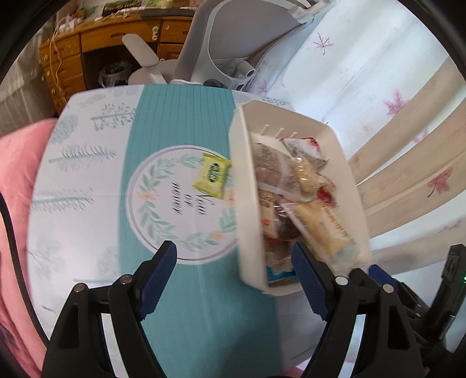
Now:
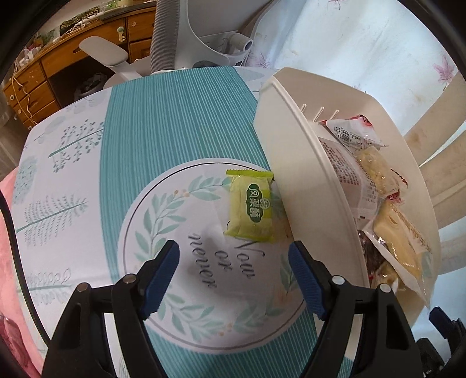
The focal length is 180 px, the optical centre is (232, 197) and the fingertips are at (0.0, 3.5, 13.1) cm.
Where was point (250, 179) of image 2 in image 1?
[215, 161]
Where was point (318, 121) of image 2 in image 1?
[279, 138]
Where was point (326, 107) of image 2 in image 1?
[285, 129]
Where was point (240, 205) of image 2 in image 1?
[205, 172]
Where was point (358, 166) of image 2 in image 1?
[286, 165]
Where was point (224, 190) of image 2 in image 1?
[199, 164]
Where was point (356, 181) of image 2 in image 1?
[277, 170]
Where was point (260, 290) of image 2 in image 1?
[206, 225]
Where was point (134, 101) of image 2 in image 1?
[158, 99]
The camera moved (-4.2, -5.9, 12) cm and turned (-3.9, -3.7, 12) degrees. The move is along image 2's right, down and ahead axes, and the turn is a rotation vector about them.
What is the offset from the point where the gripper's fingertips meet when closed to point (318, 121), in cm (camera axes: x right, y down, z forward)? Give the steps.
Match in image 1: (279, 138)
Lens distortion: too large to triangulate
Depth ≈ 25.1 cm
Right of the camera ≈ 14.1 cm
Down from the camera ≈ -12.4 cm
From the fingertips = (right, down, depth) - fingertips = (14.1, -12.4, 25.1) - (0.0, 3.5, 13.1) = (14.1, -15.9, 12.0) cm
Would closing now pinch that exact spot? no
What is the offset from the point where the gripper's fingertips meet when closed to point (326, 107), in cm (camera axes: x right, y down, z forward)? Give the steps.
Match in image 1: (285, 129)
Lens distortion: too large to triangulate
Depth ≈ 22.4 cm
Right of the camera ≈ 14.4 cm
Down from the camera ≈ -13.9 cm
From the fingertips = (right, down, depth) - fingertips = (14.4, -13.9, 22.4) - (0.0, 3.5, 13.1) = (14.4, -17.4, 9.3) cm
Would closing now pinch that exact spot? no
